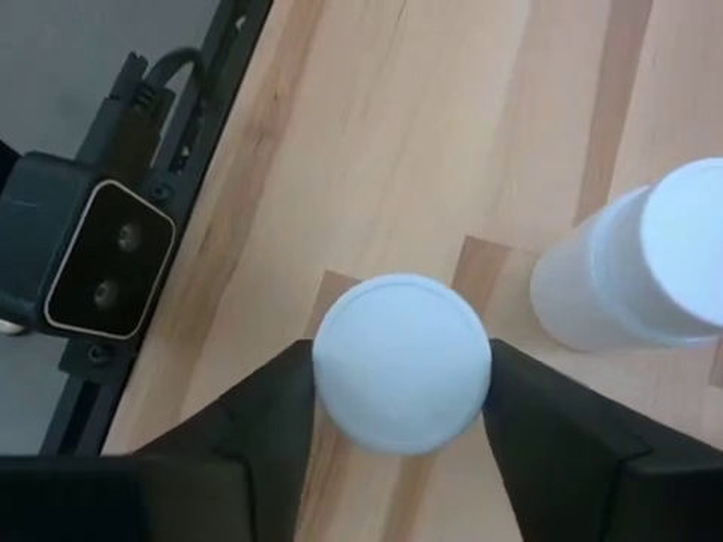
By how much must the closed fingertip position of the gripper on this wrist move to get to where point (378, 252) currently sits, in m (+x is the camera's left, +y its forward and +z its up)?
(0.002, 0.063, 0.026)

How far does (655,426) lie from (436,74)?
15.2 centimetres

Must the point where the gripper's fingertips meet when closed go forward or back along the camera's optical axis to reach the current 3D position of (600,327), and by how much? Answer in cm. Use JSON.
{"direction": "forward", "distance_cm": 1.8}

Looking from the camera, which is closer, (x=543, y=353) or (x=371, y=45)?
(x=543, y=353)

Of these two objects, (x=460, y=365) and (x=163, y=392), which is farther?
(x=163, y=392)

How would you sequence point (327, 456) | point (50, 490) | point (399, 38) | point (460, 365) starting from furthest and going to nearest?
point (399, 38), point (327, 456), point (460, 365), point (50, 490)

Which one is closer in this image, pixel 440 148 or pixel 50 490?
pixel 50 490

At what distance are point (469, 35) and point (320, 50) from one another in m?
0.058

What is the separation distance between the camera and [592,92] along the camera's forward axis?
18.0cm

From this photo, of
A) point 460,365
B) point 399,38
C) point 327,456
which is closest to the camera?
point 460,365

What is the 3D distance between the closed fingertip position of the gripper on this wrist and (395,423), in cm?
1.8

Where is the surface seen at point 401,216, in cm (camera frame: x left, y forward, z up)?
(-1.4, 17.4, 2.0)

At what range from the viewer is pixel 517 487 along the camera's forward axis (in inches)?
3.39

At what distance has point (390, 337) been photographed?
0.097m

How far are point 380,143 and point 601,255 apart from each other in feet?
0.306

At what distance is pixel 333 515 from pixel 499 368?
0.306ft

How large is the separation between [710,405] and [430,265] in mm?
99

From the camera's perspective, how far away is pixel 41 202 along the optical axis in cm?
12.2

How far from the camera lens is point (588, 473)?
0.214 feet

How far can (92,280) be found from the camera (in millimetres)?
132

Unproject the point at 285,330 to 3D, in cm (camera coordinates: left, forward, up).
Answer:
(2.6, 16.8, -2.0)

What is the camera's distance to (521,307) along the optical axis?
16.6 cm

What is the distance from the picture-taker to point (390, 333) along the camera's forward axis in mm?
97

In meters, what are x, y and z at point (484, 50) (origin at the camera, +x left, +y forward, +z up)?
(-0.046, 0.186, 0.084)

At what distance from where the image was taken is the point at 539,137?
178 millimetres

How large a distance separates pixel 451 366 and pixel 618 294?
46 millimetres

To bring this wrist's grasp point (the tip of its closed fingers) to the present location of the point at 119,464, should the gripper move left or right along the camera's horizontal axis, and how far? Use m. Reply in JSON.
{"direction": "left", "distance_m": 0.025}
